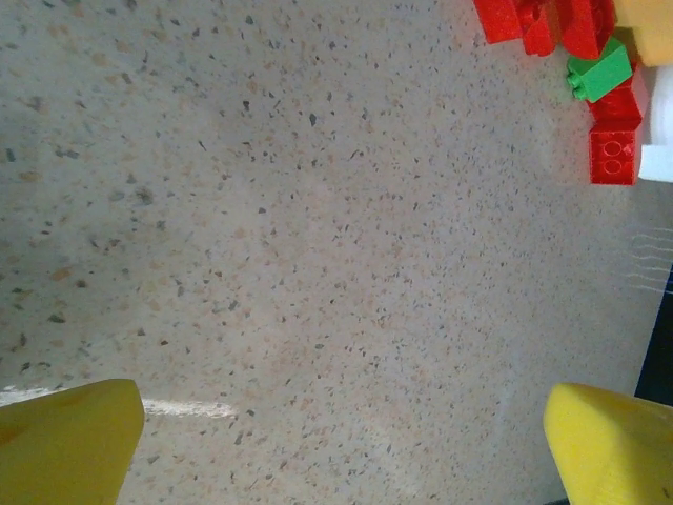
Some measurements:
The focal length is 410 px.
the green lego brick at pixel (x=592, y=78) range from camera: 27.6cm
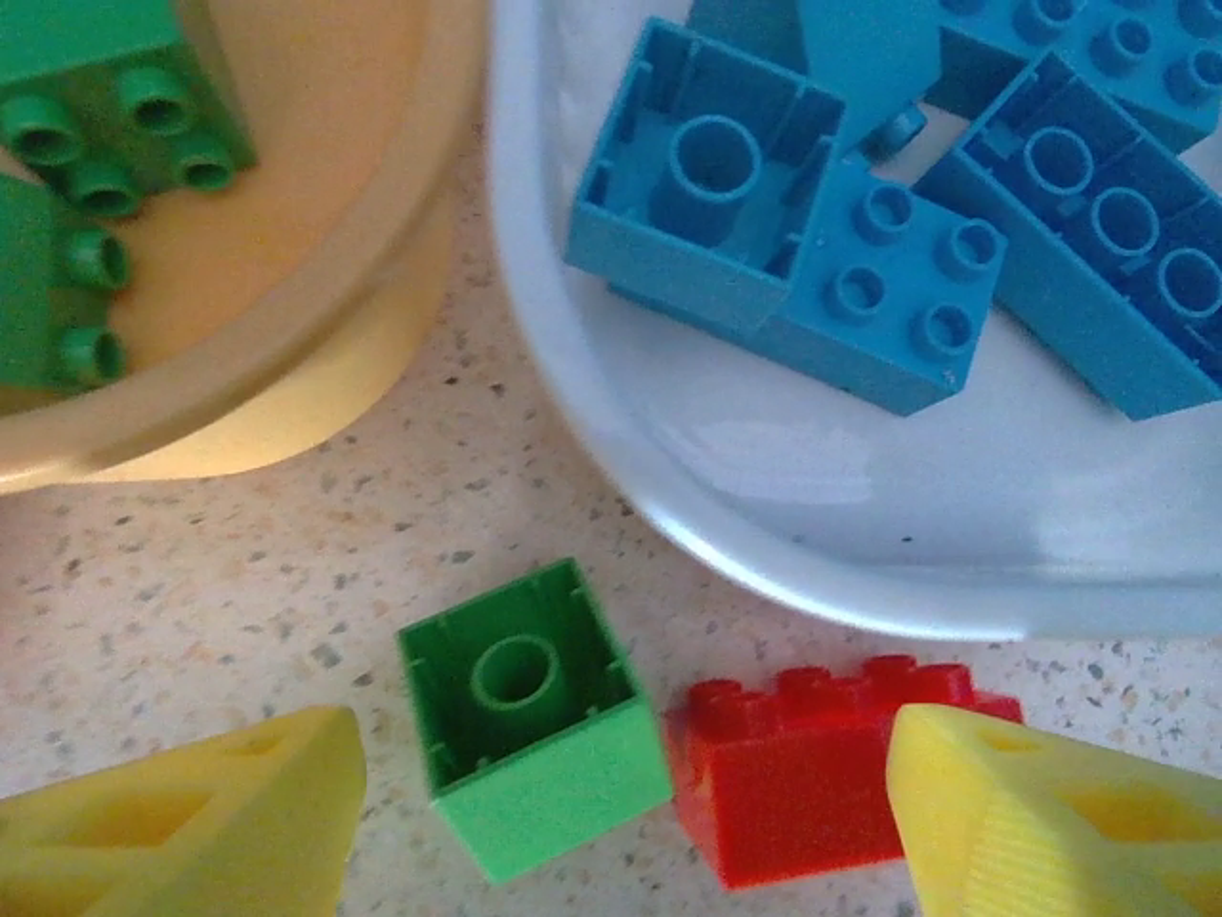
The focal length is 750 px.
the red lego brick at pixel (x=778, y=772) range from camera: 11.2cm
